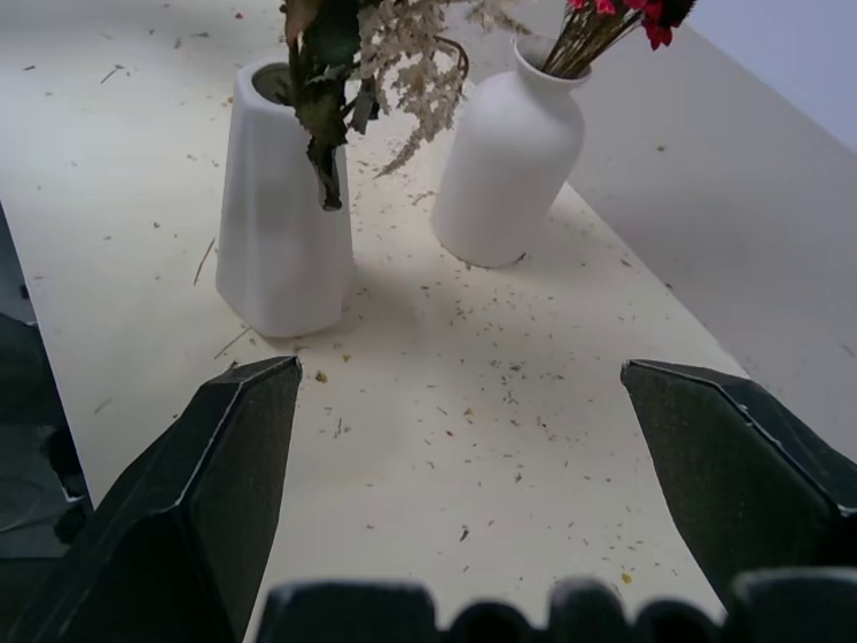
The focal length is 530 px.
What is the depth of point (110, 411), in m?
0.267
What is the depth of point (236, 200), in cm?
24.4
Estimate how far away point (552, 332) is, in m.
0.365
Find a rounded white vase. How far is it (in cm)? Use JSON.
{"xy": [518, 133], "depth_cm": 30.0}
